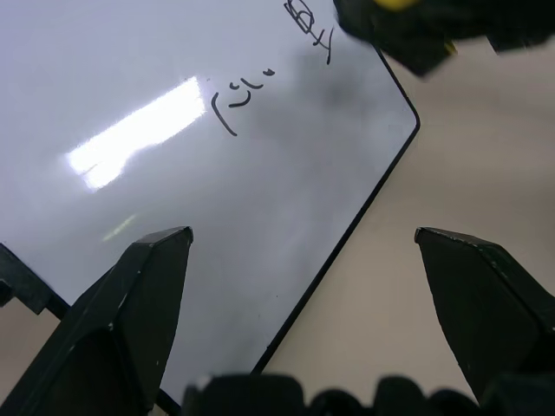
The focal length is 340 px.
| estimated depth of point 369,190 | 25.2 cm |
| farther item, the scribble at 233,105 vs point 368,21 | the scribble at 233,105 |
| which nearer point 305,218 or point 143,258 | point 143,258 |
